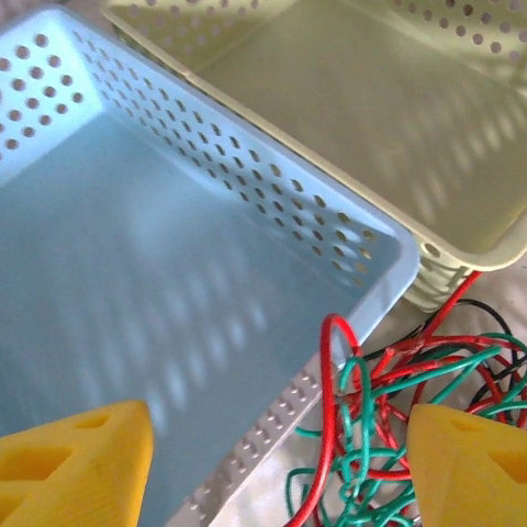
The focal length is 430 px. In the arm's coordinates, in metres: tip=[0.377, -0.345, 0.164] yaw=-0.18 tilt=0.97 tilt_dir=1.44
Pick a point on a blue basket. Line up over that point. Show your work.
Blue basket: at (135, 247)
Where the gripper would land: (296, 471)
Error right in the picture ≈ -0.104 m
Error up in the picture ≈ 0.134 m
Picture right, in the arm's axes = (cos(yaw), sin(yaw)) = (cos(-0.18), sin(-0.18)) = (0.984, -0.179)
Picture up, in the arm's axes = (-sin(yaw), cos(yaw)) = (0.179, 0.984)
Move = error right × picture right + error up × picture up = -0.104 × (0.984, -0.179) + 0.134 × (0.179, 0.984) = (-0.078, 0.150) m
New position = tip + move = (0.377, -0.345) + (-0.078, 0.150) = (0.299, -0.195) m
Distance to move = √((-0.078)² + 0.150²) = 0.169 m
Lined up already (within 0.02 m)? 0.169 ≥ 0.02, so no
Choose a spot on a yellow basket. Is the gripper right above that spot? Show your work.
Yellow basket: at (467, 114)
Where the gripper would land: (296, 471)
Error right in the picture ≈ 0.128 m
Error up in the picture ≈ 0.235 m
Picture right, in the arm's axes = (cos(yaw), sin(yaw)) = (cos(-0.18), sin(-0.18)) = (0.984, -0.179)
Picture up, in the arm's axes = (-sin(yaw), cos(yaw)) = (0.179, 0.984)
Move = error right × picture right + error up × picture up = 0.128 × (0.984, -0.179) + 0.235 × (0.179, 0.984) = (0.168, 0.208) m
New position = tip + move = (0.377, -0.345) + (0.168, 0.208) = (0.545, -0.137) m
Distance to move = √(0.168² + 0.208²) = 0.267 m
Lined up (within 0.02 m)? 0.267 ≥ 0.02, so no
